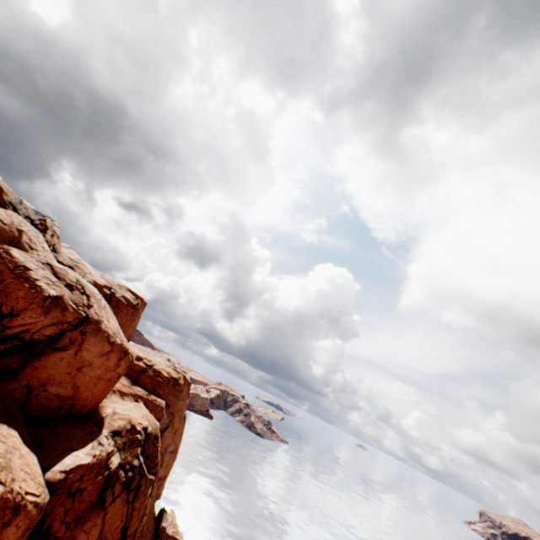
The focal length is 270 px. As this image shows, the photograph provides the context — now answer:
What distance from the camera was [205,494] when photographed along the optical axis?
55.7 m

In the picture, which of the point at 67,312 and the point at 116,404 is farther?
the point at 116,404

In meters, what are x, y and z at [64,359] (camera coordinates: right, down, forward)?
(-19.93, 8.63, 26.19)

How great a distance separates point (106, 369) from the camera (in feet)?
96.3

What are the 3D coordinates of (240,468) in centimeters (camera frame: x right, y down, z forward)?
(-842, 5750, 7812)

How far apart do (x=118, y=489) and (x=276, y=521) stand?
2011 inches

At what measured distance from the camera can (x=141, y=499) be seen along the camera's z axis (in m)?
27.0

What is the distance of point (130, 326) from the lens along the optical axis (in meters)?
39.2

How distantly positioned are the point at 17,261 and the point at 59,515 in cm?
2043

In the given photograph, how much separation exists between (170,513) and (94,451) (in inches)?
1273

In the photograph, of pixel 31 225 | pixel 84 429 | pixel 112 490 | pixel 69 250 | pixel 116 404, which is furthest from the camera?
pixel 69 250

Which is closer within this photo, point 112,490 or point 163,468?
point 112,490

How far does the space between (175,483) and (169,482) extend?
4.85 ft

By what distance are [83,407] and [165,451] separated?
81.8 ft

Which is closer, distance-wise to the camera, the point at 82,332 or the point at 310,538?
the point at 82,332

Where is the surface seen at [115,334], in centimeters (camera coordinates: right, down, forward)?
(-1750, 730, 3052)

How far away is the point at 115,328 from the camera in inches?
1239

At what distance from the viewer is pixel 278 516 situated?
61062 mm

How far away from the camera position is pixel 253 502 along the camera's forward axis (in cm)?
6197

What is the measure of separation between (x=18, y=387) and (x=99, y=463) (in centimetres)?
988

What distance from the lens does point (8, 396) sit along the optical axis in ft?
77.2

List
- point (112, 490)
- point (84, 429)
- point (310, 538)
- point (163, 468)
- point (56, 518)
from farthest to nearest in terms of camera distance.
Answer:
point (310, 538), point (163, 468), point (84, 429), point (112, 490), point (56, 518)

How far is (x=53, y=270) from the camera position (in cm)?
2720
